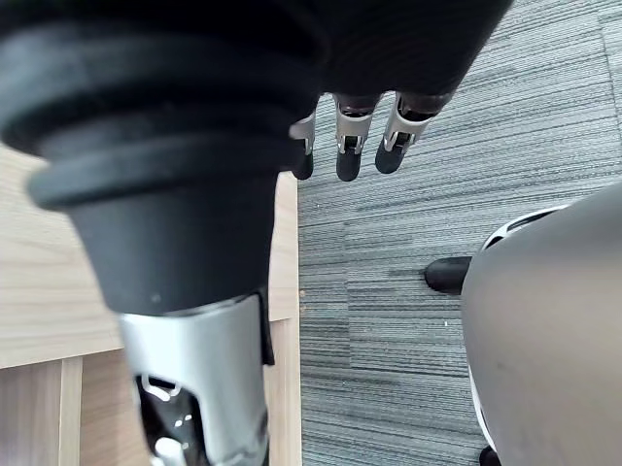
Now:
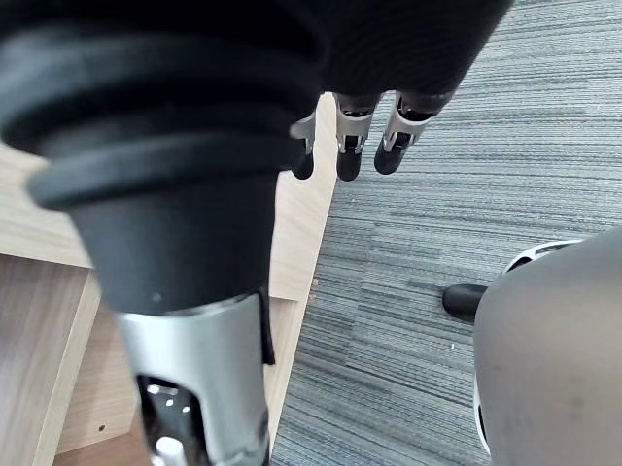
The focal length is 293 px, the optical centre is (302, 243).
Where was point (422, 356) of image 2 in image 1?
[420, 341]
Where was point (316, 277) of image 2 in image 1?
[302, 288]
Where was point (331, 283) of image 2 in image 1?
[318, 291]
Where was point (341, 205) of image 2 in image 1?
[308, 213]
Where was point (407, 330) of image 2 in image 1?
[400, 319]
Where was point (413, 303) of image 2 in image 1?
[399, 291]
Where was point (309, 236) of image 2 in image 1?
[285, 251]
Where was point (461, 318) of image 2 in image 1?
[447, 293]
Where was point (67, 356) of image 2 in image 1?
[63, 447]
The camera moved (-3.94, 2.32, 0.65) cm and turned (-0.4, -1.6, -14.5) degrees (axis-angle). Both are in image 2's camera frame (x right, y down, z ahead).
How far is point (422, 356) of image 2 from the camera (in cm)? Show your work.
In image 1: (420, 341)
Lens distortion: small
With the camera's turn undone = (420, 341) rotated by (0.4, 1.6, 14.5) degrees = (401, 367)
Disparity in x = 401 − 422 = -21 px
Pixels from centre = 401 − 302 = 99 px
Depth = (focal length × move right − pixels from centre × move ahead) ÷ disparity = (293 × (-3.94) − 99 × 0.65) ÷ (-21) = (-1154.42 − 64.35) ÷ (-21) = -1218.77 ÷ (-21) = 58.0 cm
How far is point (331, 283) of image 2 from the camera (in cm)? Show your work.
In image 1: (318, 291)
Lens distortion: small
With the camera's turn undone = (318, 291) rotated by (0.4, 1.6, 14.5) degrees = (314, 292)
Disparity in x = 314 − 331 = -17 px
Pixels from centre = 314 − 302 = 12 px
Depth = (focal length × move right − pixels from centre × move ahead) ÷ disparity = (293 × (-3.94) − 12 × 0.65) ÷ (-17) = (-1154.42 − 7.8) ÷ (-17) = -1162.22 ÷ (-17) = 68.4 cm
